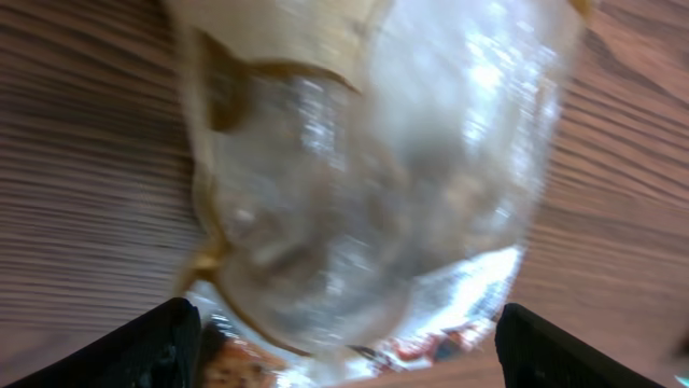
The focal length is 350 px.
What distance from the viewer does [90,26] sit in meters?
0.093

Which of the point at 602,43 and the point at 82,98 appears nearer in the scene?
the point at 82,98

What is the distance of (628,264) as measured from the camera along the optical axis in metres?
0.189

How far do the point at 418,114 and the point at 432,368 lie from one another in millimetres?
142

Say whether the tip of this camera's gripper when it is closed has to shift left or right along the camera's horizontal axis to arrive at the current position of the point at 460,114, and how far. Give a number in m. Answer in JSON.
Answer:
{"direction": "right", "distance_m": 0.042}

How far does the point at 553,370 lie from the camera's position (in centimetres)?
7.1

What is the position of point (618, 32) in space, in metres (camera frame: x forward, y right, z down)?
(0.128, 0.101, -0.060)

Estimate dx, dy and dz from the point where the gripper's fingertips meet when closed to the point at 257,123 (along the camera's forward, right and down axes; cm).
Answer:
(1.6, -2.7, -5.6)

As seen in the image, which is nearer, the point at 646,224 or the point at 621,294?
the point at 646,224

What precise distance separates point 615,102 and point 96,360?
0.186m

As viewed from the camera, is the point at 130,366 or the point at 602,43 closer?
the point at 130,366

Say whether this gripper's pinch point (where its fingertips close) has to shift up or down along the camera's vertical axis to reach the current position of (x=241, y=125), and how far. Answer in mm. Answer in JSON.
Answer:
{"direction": "up", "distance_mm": 56}

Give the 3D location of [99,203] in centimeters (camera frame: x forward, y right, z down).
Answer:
(11.4, -8.1, 0.3)

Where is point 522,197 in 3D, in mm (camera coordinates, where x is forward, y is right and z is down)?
(149, 76, 1)

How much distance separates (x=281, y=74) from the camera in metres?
0.107

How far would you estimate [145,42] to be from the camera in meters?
0.098

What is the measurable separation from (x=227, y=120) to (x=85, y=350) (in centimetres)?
7.0

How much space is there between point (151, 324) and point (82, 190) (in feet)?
0.202

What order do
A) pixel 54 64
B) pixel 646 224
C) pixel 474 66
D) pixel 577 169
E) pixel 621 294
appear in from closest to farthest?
pixel 54 64 → pixel 474 66 → pixel 577 169 → pixel 646 224 → pixel 621 294

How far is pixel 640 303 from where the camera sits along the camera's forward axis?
0.679 ft

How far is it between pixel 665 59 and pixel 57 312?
25.2cm

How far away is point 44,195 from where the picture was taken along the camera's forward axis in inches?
4.29

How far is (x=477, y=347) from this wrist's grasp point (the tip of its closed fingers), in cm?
13.1

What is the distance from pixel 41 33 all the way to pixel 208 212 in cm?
6.6

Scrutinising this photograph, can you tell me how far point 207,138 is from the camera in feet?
0.367

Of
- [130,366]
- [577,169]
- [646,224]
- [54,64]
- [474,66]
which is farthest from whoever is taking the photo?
[646,224]

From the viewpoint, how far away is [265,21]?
0.102 meters
